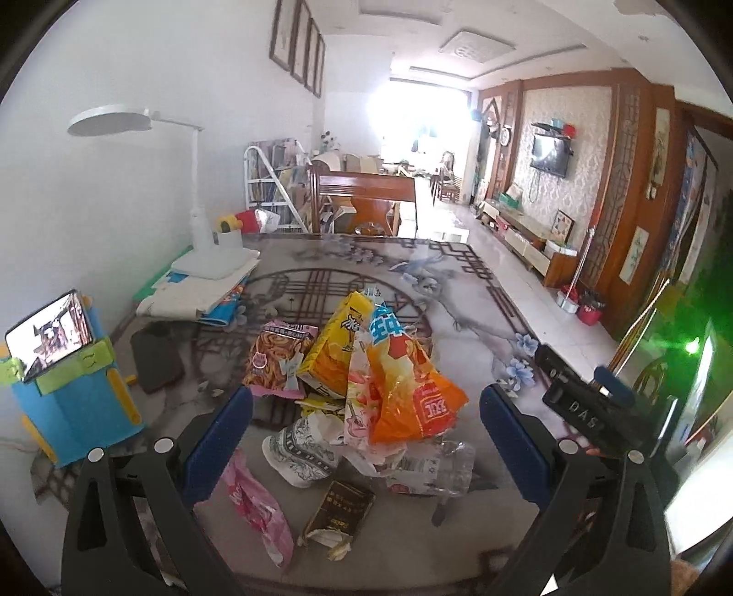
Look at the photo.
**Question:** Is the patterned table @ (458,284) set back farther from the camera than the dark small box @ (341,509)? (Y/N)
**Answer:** Y.

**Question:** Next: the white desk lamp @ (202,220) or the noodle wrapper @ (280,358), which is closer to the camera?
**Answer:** The noodle wrapper.

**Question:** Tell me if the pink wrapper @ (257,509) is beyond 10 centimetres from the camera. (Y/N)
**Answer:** Y.

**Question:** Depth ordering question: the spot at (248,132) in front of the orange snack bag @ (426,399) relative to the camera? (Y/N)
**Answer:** N.

